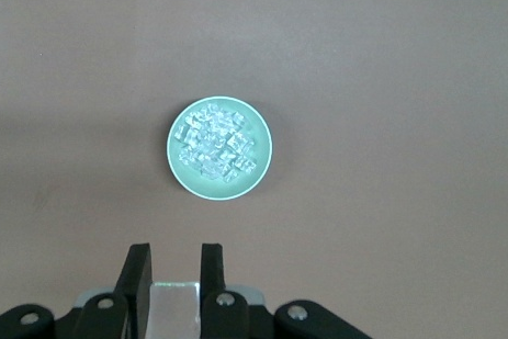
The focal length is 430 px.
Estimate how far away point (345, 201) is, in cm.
60.7
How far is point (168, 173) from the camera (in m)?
0.60
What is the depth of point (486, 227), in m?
0.62
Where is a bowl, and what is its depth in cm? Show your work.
Position in the image: (214, 190)
Edge pixels: (219, 95), (219, 200)
Size in the image = 200 − 95 = 105 px
True size ≈ 13.7 cm
Distance = focal length × true size / size in the image = 430 × 13.7 / 105 = 56.1 cm
